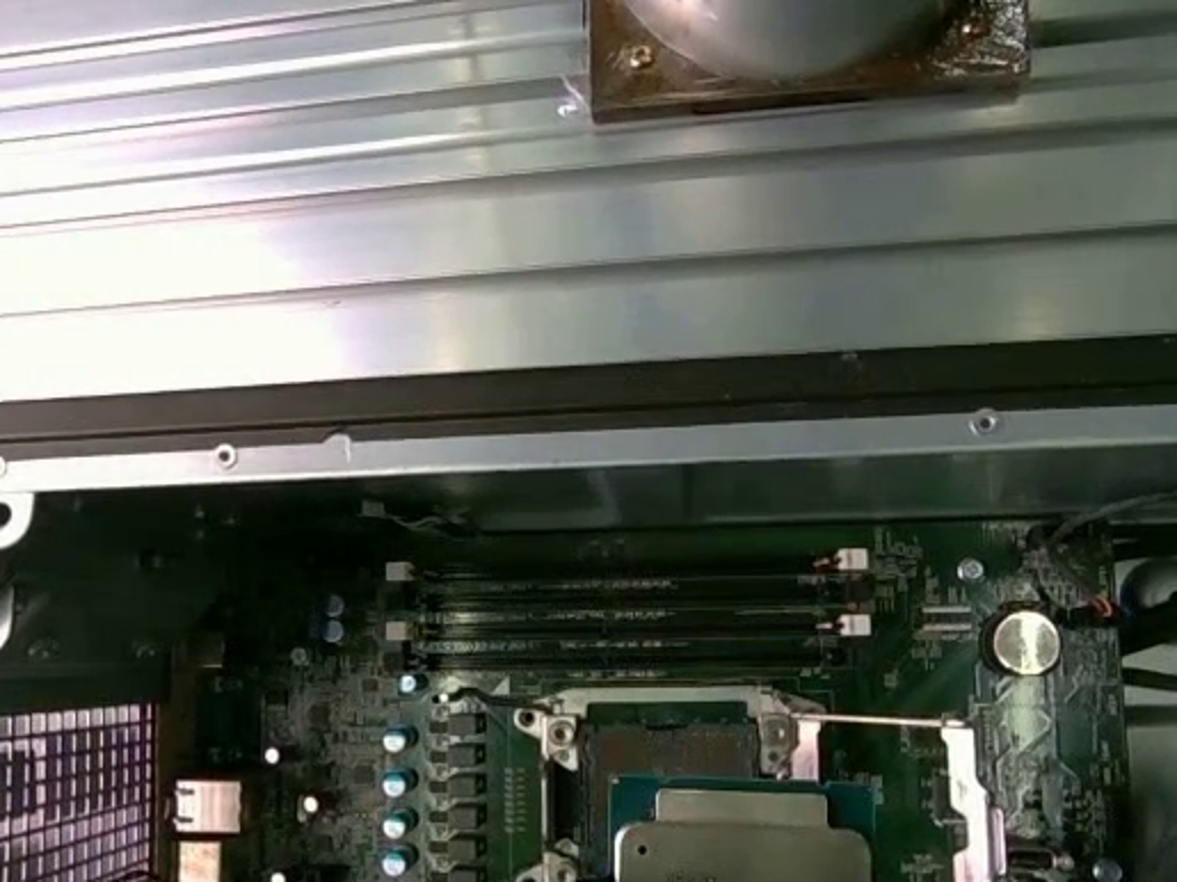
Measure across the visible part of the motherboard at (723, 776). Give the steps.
Physical size ≈ 30.4 cm
Endpoints: (191, 764), (1128, 786)
Apparent size = √((1128 − 191)² + (786 − 764)²) = 937 px
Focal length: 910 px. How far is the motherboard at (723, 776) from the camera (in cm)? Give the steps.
Depth = focal length × physical size / apparent size = 910 × 30.4 / 937 = 29.5 cm
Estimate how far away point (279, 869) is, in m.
0.315
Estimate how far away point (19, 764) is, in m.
0.231
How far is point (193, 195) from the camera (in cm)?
37.1
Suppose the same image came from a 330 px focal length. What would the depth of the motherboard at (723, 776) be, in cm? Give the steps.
Depth = focal length × physical size / apparent size = 330 × 30.4 / 937 = 10.7 cm
